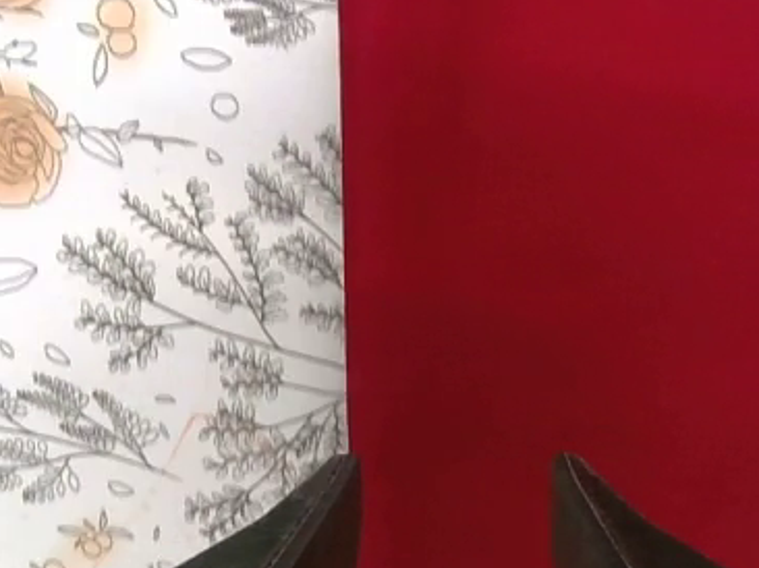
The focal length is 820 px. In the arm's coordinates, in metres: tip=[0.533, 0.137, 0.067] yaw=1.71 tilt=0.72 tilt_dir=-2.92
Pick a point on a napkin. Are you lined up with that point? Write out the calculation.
Napkin: at (668, 173)
Spot straight below the gripper: (471, 419)
Gap right in the image ≈ 0.043 m
Gap up in the image ≈ 0.057 m
Image right, in the arm's axes = (cos(yaw), sin(yaw)) = (cos(1.71), sin(1.71)) = (-0.139, 0.990)
Image up, in the arm's axes = (-sin(yaw), cos(yaw)) = (-0.990, -0.139)
Move = gap right × image right + gap up × image up = 0.043 × (-0.139, 0.990) + 0.057 × (-0.990, -0.139) = (-0.062, 0.035) m
New position = tip + move = (0.533, 0.137) + (-0.062, 0.035) = (0.471, 0.172) m
Length of the move = √((-0.062)² + 0.035²) = 0.071 m
Lined up (within 0.02 m)? 0.071 ≥ 0.02, so no
